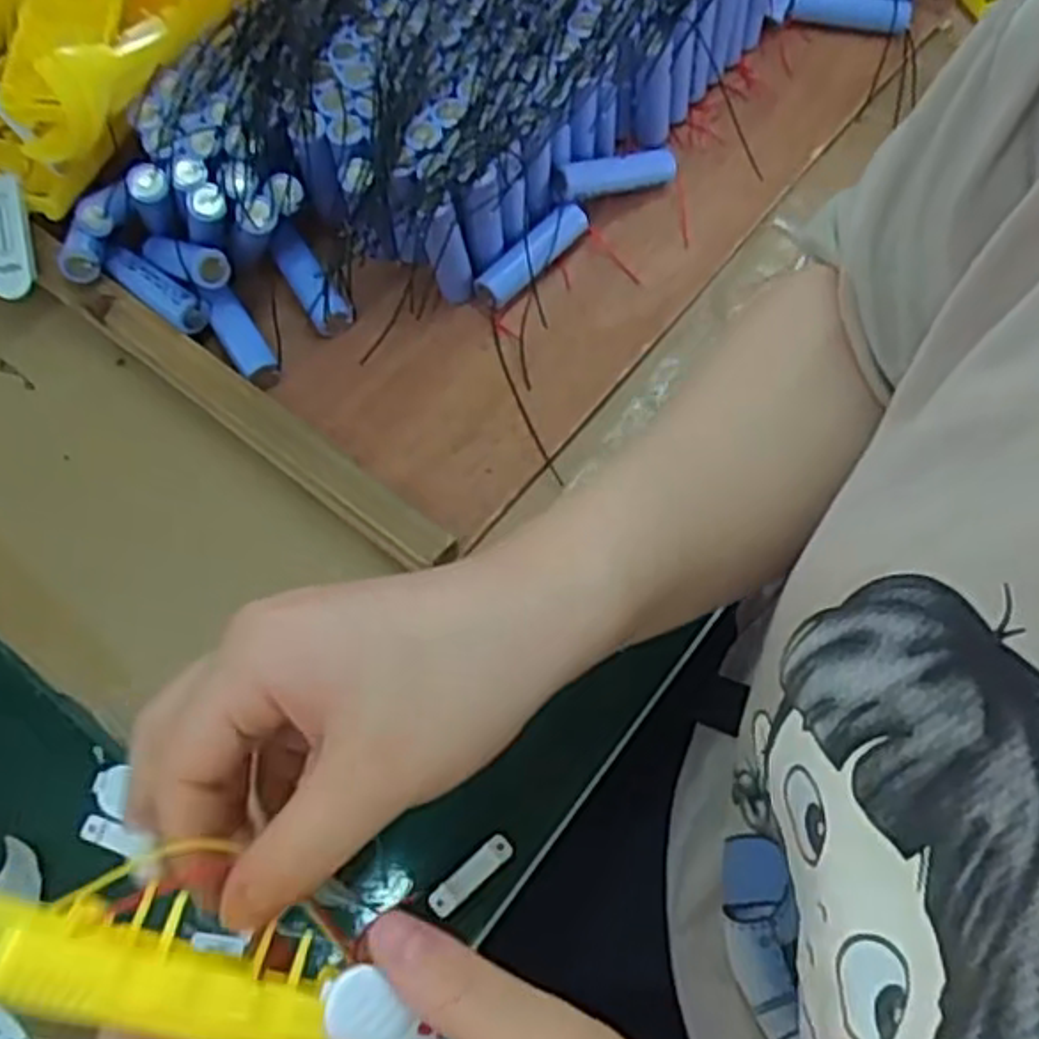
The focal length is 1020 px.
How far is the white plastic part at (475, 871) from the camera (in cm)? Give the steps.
Opposite edges: (432, 912), (509, 841)
True span ≈ 4.1 cm
Apparent span = √((509 − 432)² + (912 − 841)²) = 105 px
Depth = focal length × true span ÷ apparent span = 1020 × 4.1 ÷ 105 = 39.8 cm
